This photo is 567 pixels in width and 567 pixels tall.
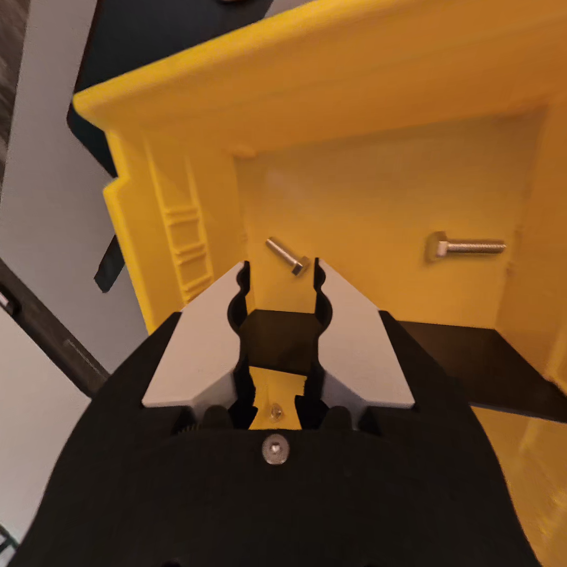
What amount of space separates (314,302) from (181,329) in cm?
13.5

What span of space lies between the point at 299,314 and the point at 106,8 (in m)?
0.280

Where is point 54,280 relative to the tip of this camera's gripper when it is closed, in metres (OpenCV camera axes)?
(-0.319, 0.010, 0.179)

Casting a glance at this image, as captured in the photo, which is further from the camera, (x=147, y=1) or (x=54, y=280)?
(x=54, y=280)

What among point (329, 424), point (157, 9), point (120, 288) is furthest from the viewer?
point (120, 288)

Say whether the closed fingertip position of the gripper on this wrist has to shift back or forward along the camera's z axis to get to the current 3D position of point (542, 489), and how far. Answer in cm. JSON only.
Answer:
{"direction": "back", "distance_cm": 3.1}

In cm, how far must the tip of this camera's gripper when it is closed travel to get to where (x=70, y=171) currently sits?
26.6

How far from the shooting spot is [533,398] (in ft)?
0.370

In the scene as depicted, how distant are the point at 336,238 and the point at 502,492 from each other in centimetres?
15.5

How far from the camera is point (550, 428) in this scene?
0.119 meters

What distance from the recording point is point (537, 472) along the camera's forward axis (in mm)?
125

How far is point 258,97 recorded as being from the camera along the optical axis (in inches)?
4.06

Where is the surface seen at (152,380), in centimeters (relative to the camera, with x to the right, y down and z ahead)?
(-3.8, 2.8, 6.8)

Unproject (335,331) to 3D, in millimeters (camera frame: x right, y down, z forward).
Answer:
(18, 17, 84)

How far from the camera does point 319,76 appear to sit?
91 mm

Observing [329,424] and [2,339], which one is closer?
[329,424]

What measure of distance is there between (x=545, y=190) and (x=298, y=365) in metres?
0.162

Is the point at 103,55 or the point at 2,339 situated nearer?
the point at 103,55

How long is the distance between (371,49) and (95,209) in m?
0.293

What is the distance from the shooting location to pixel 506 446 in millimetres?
150

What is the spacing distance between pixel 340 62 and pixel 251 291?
167 mm

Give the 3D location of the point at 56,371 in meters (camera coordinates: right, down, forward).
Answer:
(-1.892, 0.736, 1.981)

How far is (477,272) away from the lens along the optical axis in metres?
0.158

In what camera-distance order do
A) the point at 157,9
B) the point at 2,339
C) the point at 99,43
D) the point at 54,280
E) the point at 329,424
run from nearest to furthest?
the point at 329,424, the point at 157,9, the point at 99,43, the point at 54,280, the point at 2,339

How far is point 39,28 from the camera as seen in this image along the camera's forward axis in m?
0.205

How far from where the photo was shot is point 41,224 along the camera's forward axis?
29.8 cm

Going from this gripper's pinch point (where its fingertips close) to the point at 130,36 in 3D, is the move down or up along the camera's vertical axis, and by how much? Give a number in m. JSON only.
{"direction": "up", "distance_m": 0.174}
